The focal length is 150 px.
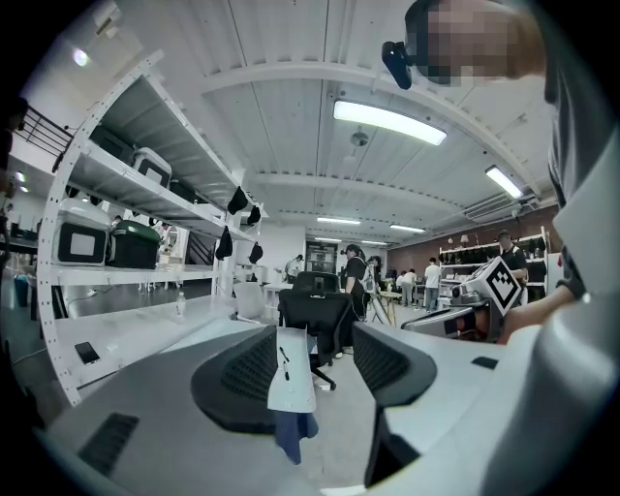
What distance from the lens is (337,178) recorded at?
2.72 metres

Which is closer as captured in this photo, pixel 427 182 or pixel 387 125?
pixel 387 125

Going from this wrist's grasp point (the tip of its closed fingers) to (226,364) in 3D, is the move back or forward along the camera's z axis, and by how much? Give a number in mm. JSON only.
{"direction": "back", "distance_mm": 56}

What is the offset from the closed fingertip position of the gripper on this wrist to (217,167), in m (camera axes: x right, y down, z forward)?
(-0.755, -0.701, 0.832)

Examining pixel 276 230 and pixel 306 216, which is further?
pixel 276 230

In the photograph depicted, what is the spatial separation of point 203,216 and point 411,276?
5522 mm

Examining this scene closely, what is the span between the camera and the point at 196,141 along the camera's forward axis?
65.5cm

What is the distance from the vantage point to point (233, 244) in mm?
2109

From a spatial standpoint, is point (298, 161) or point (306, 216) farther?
point (306, 216)

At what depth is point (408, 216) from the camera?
397.8 cm

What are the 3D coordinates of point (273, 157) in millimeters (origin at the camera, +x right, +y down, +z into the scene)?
(-676, -1607, 2263)

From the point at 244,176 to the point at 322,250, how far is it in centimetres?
346.7

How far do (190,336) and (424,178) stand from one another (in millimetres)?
3751

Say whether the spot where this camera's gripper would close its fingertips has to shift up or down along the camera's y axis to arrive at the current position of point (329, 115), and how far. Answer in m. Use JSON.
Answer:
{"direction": "up", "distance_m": 1.661}

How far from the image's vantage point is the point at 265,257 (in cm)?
526.9

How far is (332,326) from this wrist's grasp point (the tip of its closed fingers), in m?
1.12

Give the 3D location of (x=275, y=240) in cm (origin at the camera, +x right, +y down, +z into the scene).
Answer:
(-135.8, -31.0, 528.6)

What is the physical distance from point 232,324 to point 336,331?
2.656 feet

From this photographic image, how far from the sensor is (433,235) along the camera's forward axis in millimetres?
4226

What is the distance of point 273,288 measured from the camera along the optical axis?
2390mm

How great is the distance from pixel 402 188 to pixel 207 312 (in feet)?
12.48

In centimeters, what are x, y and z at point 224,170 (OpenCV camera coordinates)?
(-72.6, -65.3, 101.0)

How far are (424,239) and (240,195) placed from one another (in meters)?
5.64

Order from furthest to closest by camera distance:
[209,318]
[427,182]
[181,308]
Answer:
1. [427,182]
2. [209,318]
3. [181,308]

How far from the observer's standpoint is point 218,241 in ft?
6.61

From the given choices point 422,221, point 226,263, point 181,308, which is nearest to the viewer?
point 181,308

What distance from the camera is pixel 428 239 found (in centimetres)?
433.3
